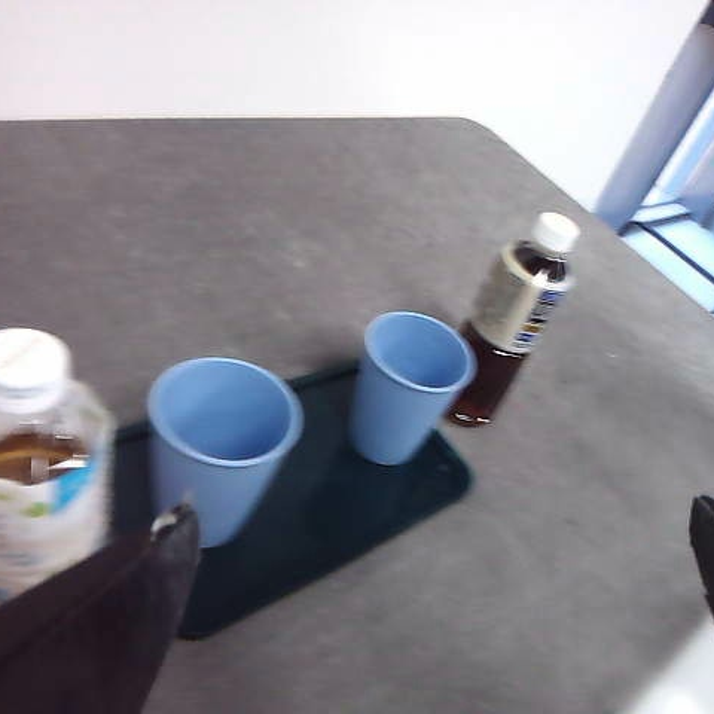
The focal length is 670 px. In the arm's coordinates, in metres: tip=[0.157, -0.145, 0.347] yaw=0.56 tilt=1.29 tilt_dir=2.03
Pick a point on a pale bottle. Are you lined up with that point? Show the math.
Pale bottle: pixel (20, 446)
Spot straight below the gripper: below the picture
Error right in the picture ≈ -0.131 m
Error up in the picture ≈ 0.113 m
Picture right, in the arm's axes = (cos(yaw), sin(yaw)) = (cos(0.56), sin(0.56)) = (0.847, 0.531)
Picture up, in the arm's axes = (-sin(yaw), cos(yaw)) = (-0.531, 0.847)
Move = error right × picture right + error up × picture up = -0.131 × (0.847, 0.531) + 0.113 × (-0.531, 0.847) = (-0.171, 0.026) m
New position = tip + move = (0.157, -0.145) + (-0.171, 0.026) = (-0.014, -0.119) m
Length of the move = √((-0.171)² + 0.026²) = 0.173 m
Lined up (within 0.02 m)? 0.173 ≥ 0.02, so no
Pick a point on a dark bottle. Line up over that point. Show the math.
Dark bottle: pixel (513, 313)
Spot straight below the gripper: below the picture
Error right in the picture ≈ 0.115 m
Error up in the picture ≈ 0.370 m
Picture right, in the arm's axes = (cos(yaw), sin(yaw)) = (cos(0.56), sin(0.56)) = (0.847, 0.531)
Picture up, in the arm's axes = (-sin(yaw), cos(yaw)) = (-0.531, 0.847)
Move = error right × picture right + error up × picture up = 0.115 × (0.847, 0.531) + 0.370 × (-0.531, 0.847) = (-0.099, 0.374) m
New position = tip + move = (0.157, -0.145) + (-0.099, 0.374) = (0.058, 0.229) m
Length of the move = √((-0.099)² + 0.374²) = 0.387 m
Already lined up (within 0.02 m)? 0.387 ≥ 0.02, so no
